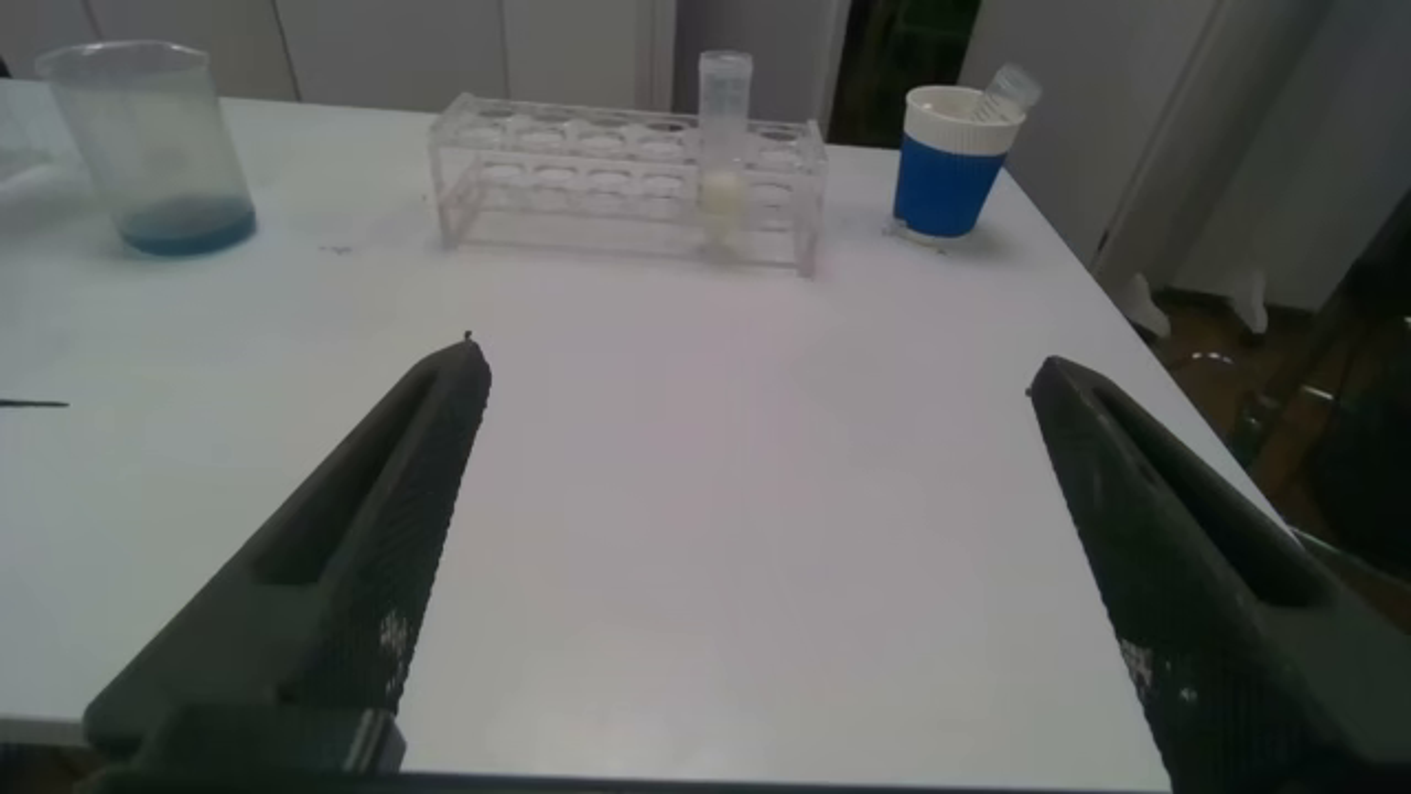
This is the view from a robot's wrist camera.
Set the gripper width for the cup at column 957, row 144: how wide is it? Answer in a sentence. The width across the cup at column 957, row 144 works out to 63 millimeters.
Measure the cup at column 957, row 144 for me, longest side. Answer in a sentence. A ruler laid along the cup at column 957, row 144 would read about 101 millimeters.
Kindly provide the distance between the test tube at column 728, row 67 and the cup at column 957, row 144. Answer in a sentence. The test tube at column 728, row 67 and the cup at column 957, row 144 sit about 158 millimeters from each other.
